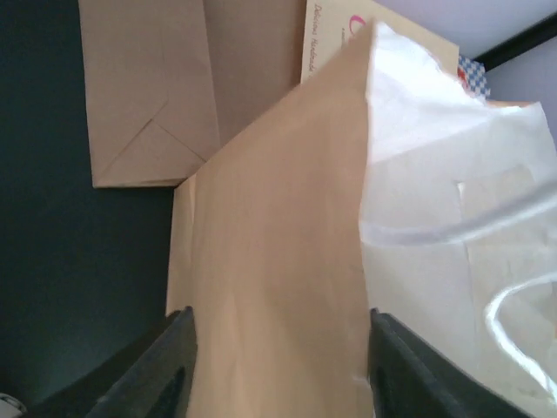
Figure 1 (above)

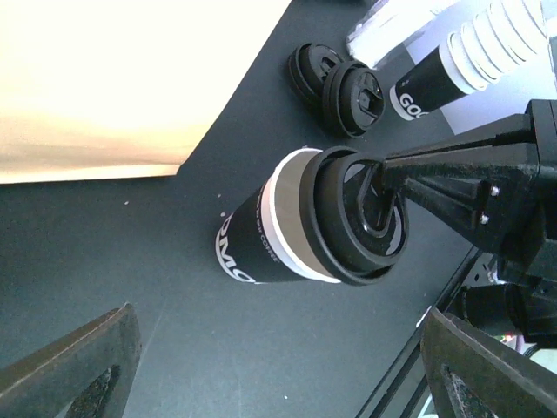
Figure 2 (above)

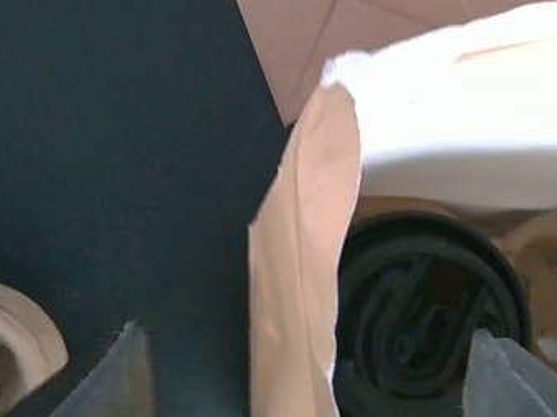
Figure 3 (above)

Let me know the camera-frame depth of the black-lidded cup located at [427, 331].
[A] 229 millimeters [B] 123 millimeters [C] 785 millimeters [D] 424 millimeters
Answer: [A]
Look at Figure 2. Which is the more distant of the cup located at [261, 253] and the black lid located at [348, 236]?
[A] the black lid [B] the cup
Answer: [B]
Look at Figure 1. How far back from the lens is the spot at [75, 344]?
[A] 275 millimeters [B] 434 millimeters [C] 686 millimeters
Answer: [A]
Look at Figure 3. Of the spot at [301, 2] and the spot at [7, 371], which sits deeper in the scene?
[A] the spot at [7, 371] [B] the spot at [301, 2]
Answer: [B]
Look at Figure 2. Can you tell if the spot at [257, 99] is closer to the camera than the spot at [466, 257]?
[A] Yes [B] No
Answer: [A]
